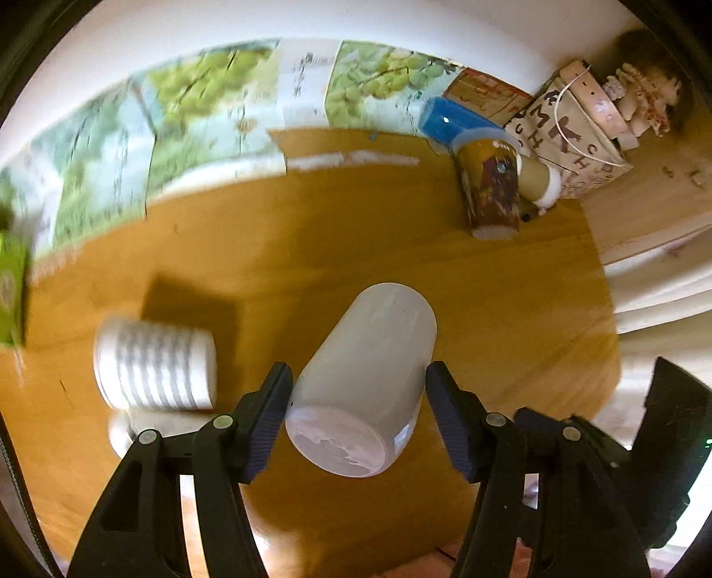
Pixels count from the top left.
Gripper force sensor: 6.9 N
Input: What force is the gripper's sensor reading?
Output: The gripper's force sensor reads 6.9 N.
Input: Guess how far the brown printed cup near (490, 187) is from the lens.
Output: 24.5 cm
Input: Figure out whether the spot near (370, 374) or the spot at (204, 154) is nearer the camera.
Output: The spot near (370, 374)
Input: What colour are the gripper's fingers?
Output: Black
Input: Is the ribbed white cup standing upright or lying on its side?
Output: The ribbed white cup is lying on its side.
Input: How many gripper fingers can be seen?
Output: Two fingers
Input: I want the one farther from the camera, the spot at (427, 150) or the ribbed white cup near (156, 369).
Output: The spot at (427, 150)
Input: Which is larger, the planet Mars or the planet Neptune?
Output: Neptune is larger than Mars.
